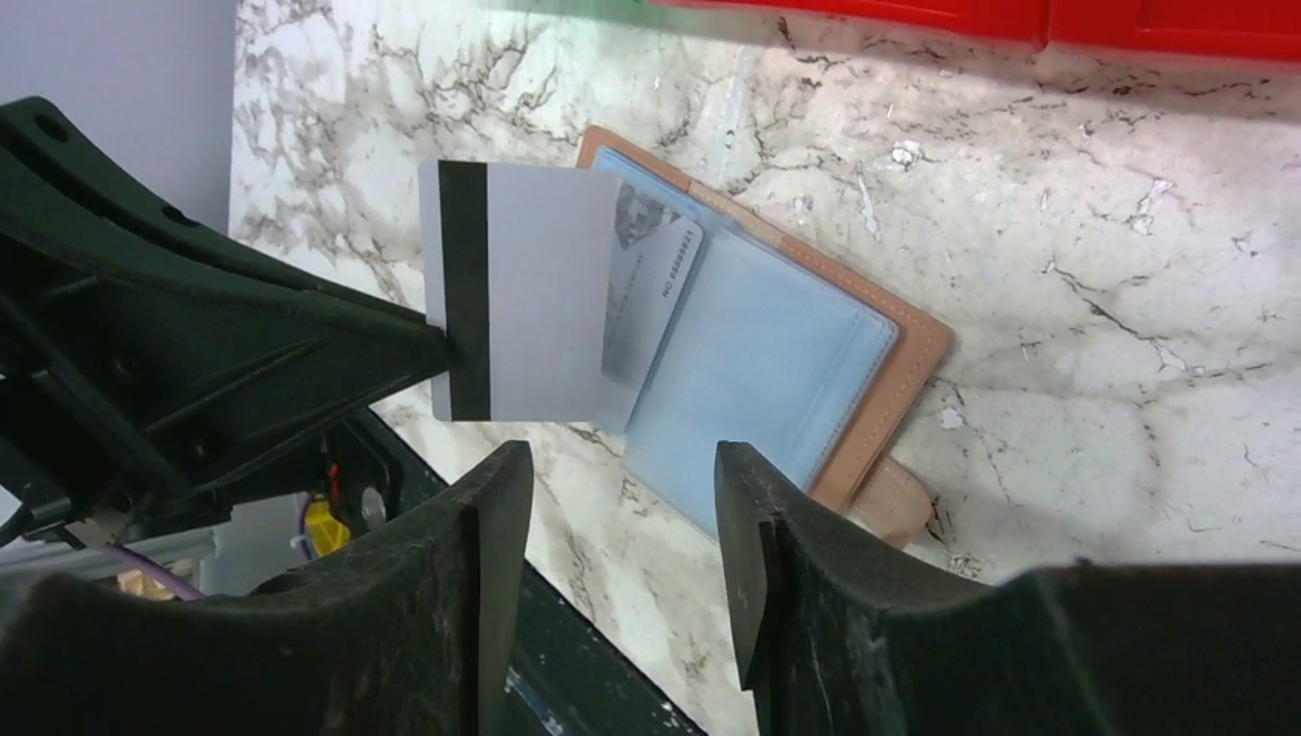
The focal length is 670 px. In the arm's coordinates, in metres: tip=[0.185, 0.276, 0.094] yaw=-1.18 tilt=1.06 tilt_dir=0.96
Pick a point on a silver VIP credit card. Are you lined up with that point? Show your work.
Silver VIP credit card: pixel (658, 276)
Spot straight below the gripper: (792, 423)
Error right in the image ≈ -0.052 m
Error up in the image ≈ 0.047 m
Image right, in the arm's axes = (cos(yaw), sin(yaw)) = (cos(-1.18), sin(-1.18)) = (0.381, -0.925)
Image up, in the arm's axes = (-sin(yaw), cos(yaw)) = (0.925, 0.381)
Move = error right × image right + error up × image up = -0.052 × (0.381, -0.925) + 0.047 × (0.925, 0.381) = (0.024, 0.066) m
Target = tip + move = (0.185, 0.276) + (0.024, 0.066) = (0.209, 0.342) m
Distance to move = √(0.024² + 0.066²) = 0.070 m
Lined up (within 0.02 m)? 0.070 ≥ 0.02, so no
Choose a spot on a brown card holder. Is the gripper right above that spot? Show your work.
Brown card holder: pixel (916, 351)
Spot straight below the gripper: (792, 423)
Error right in the image ≈ 0.035 m
Error up in the image ≈ 0.021 m
Image right, in the arm's axes = (cos(yaw), sin(yaw)) = (cos(-1.18), sin(-1.18)) = (0.381, -0.925)
Image up, in the arm's axes = (-sin(yaw), cos(yaw)) = (0.925, 0.381)
Move = error right × image right + error up × image up = 0.035 × (0.381, -0.925) + 0.021 × (0.925, 0.381) = (0.033, -0.024) m
Target = tip + move = (0.185, 0.276) + (0.033, -0.024) = (0.218, 0.252) m
Distance to move = √(0.033² + (-0.024)²) = 0.041 m
Lined up (within 0.02 m)? 0.041 ≥ 0.02, so no
